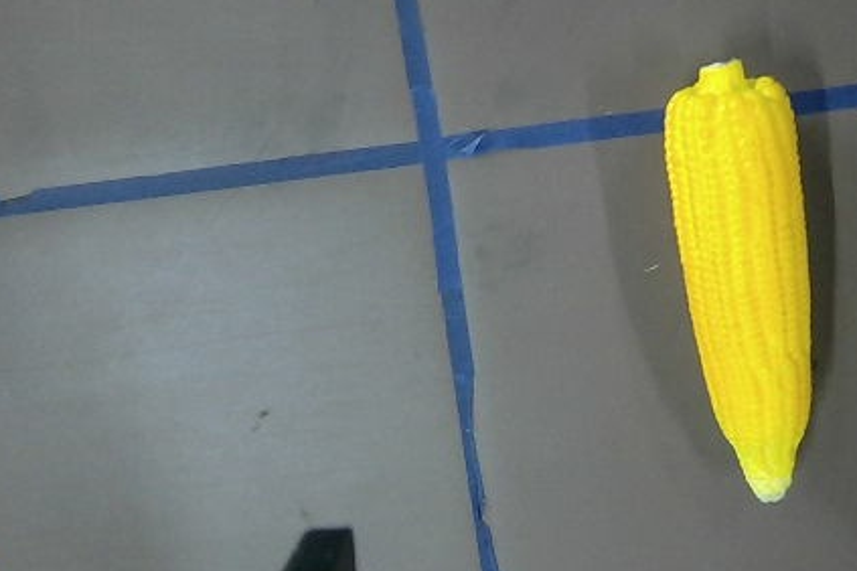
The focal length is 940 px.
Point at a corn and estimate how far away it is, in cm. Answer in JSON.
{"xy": [732, 130], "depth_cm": 34.8}
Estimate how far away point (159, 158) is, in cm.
40.0
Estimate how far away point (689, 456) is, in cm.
42.8
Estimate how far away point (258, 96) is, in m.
0.39
